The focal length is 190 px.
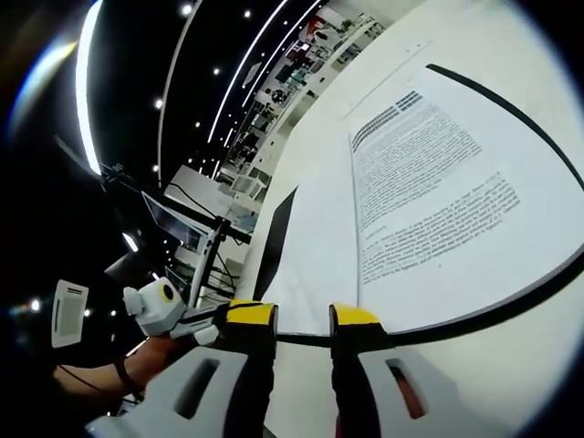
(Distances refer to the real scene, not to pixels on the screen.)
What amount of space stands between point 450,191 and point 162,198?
625 millimetres

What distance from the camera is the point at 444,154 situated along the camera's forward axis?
0.115 meters

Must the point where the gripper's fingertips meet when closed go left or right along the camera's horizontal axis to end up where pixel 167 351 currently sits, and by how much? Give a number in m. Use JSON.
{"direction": "left", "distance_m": 0.179}

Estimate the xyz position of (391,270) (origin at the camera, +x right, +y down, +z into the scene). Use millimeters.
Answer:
(67, 34, 125)

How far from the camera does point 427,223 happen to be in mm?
114

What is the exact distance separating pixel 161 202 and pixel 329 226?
476 millimetres

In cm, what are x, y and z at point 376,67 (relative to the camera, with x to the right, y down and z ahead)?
(20.4, -41.3, 35.4)

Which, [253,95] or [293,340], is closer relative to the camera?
[293,340]

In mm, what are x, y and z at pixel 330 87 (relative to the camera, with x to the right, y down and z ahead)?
(149, -640, 734)

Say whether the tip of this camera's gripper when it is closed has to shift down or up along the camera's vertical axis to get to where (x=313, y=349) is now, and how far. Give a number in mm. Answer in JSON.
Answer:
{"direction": "down", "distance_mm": 65}

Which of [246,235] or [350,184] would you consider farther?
[246,235]

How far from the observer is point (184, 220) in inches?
17.99

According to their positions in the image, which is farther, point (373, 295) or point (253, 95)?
point (253, 95)

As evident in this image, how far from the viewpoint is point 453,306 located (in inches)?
2.87

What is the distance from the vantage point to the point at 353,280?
0.157 meters

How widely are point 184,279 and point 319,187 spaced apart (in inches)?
53.96

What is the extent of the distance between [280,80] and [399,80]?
5.839 m

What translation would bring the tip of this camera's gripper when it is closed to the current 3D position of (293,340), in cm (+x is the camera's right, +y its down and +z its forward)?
(-1.1, 7.6, 7.1)

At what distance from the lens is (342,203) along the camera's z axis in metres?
0.229

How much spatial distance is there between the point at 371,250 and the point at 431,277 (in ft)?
0.206

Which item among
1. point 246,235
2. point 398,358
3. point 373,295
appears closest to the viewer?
point 398,358

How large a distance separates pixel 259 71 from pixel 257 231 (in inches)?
250.60

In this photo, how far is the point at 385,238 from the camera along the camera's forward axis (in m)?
0.144

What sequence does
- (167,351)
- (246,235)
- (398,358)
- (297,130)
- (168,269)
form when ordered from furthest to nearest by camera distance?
1. (168,269)
2. (297,130)
3. (246,235)
4. (167,351)
5. (398,358)

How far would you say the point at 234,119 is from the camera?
499.8 centimetres

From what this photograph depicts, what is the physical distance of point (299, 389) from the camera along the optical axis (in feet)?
0.472

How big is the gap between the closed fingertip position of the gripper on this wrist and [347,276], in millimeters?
58
